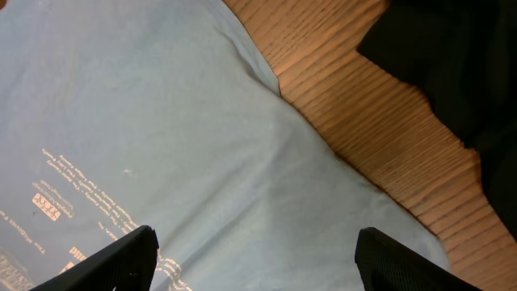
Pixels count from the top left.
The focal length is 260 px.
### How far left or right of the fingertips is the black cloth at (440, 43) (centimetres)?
Right: 14.2 cm

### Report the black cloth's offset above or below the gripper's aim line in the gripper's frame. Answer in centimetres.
Up: 5.9 cm

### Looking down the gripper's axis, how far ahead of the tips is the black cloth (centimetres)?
14.5 cm

